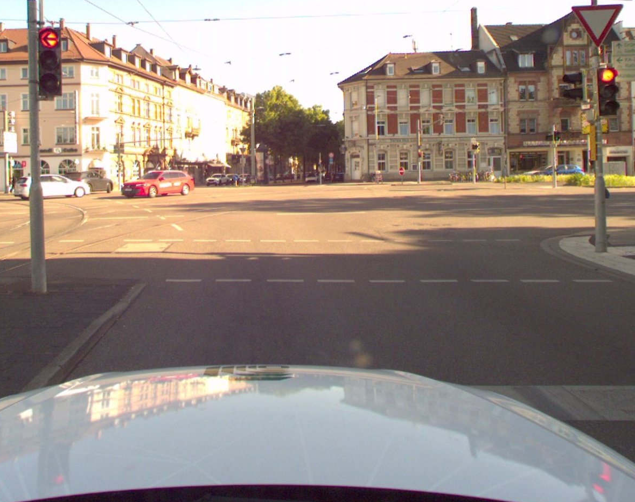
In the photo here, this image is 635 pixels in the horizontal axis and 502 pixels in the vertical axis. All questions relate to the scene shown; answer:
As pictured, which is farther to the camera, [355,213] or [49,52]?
[355,213]

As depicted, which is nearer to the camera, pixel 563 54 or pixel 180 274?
pixel 180 274

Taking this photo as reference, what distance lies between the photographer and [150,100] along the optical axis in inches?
2560

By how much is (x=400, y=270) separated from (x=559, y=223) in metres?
8.00

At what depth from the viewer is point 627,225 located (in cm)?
1396

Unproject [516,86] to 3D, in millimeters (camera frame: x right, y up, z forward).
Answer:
(21387, 18022, 59091)

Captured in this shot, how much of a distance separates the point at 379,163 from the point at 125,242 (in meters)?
50.5

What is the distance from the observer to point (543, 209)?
18326mm

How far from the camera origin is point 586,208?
18.7m

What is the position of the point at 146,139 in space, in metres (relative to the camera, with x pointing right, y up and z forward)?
(-19.11, 12.03, 54.90)

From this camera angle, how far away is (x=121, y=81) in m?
57.8

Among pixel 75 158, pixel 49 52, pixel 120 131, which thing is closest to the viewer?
pixel 49 52

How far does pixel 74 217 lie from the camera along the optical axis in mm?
15891

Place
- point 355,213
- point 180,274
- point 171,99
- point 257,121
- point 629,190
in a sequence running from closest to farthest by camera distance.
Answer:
point 180,274 < point 355,213 < point 629,190 < point 257,121 < point 171,99

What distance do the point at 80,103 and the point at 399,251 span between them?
5351cm

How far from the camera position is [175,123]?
2876 inches

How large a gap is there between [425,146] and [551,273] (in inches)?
2067

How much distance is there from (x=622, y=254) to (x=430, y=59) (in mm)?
56331

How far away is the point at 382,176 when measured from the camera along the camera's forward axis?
5375 centimetres

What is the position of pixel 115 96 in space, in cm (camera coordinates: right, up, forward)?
(-2365, 1752, 5631)

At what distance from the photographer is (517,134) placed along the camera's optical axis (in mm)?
59830

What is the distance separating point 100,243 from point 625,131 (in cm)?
6482

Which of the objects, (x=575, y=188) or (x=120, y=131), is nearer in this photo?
(x=575, y=188)
